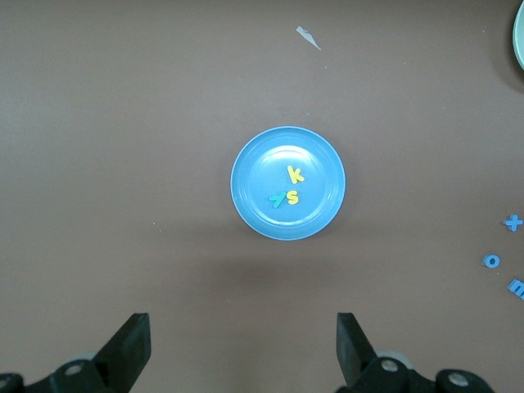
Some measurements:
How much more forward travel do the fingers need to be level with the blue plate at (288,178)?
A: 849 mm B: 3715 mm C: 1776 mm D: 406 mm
D

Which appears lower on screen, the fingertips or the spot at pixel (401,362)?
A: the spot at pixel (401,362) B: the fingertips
A

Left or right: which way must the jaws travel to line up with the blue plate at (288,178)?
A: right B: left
A

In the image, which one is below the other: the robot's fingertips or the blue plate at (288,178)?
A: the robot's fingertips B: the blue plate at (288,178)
A

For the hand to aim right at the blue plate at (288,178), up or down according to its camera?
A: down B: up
B

